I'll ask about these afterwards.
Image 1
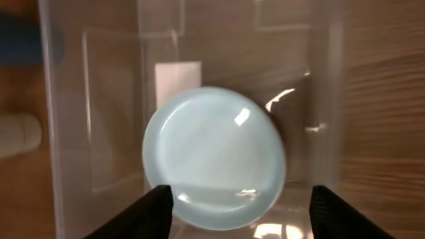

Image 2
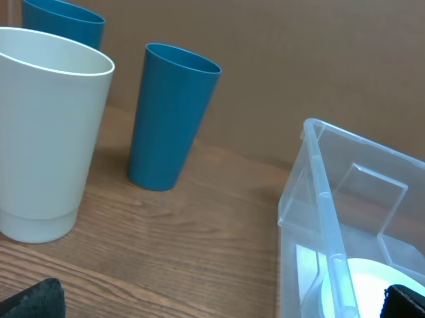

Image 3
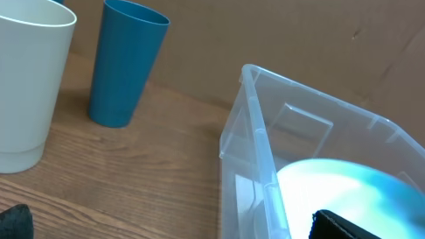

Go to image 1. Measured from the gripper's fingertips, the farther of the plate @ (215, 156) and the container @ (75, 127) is the container.
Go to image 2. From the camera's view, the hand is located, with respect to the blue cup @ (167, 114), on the right.
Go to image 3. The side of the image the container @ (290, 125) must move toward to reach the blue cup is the left.
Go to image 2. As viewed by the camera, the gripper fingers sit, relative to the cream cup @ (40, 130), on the right.
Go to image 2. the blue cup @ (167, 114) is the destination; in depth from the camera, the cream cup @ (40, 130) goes farther
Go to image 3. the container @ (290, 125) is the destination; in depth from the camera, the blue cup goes farther
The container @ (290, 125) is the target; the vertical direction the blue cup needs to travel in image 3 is down.
